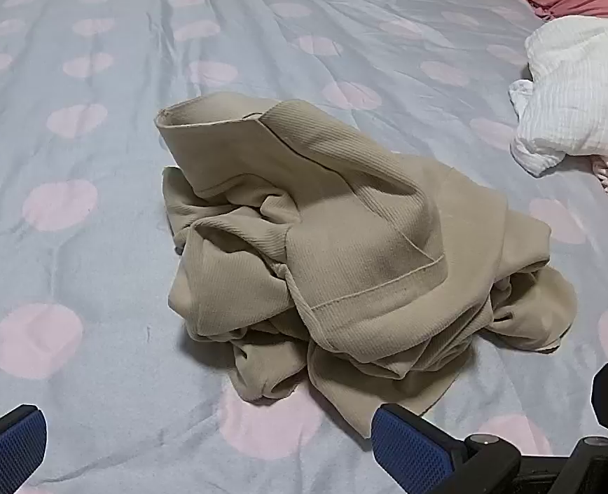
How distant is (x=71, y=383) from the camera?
0.304 metres

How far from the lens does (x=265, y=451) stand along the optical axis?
0.951 feet

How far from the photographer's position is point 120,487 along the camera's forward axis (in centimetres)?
26.2

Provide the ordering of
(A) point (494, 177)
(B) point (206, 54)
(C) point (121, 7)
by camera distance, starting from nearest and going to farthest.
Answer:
1. (A) point (494, 177)
2. (B) point (206, 54)
3. (C) point (121, 7)

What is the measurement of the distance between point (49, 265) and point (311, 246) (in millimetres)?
218

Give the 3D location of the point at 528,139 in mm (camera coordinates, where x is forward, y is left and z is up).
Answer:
(516, -247, 117)

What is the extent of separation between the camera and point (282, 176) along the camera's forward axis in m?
0.354

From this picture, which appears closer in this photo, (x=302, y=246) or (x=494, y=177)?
(x=302, y=246)

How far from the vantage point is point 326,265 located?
0.287 metres

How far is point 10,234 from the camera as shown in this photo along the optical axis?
1.277 feet

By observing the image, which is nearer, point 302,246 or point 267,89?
point 302,246

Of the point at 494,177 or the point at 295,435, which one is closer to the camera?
the point at 295,435

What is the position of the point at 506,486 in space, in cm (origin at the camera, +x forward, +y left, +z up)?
(8.0, -3.8, -4.1)

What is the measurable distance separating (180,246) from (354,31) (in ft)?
1.622

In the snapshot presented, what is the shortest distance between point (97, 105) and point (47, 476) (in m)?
0.416

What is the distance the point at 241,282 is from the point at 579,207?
15.46 inches

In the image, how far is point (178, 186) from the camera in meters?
0.390

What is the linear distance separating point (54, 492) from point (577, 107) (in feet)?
1.997

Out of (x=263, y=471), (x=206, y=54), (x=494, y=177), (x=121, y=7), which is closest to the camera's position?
(x=263, y=471)

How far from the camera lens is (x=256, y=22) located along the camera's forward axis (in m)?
0.720

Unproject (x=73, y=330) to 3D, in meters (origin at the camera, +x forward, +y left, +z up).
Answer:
(0.333, 0.161, -0.058)

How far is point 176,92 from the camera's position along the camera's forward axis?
0.559m

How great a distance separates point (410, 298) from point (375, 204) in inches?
2.27
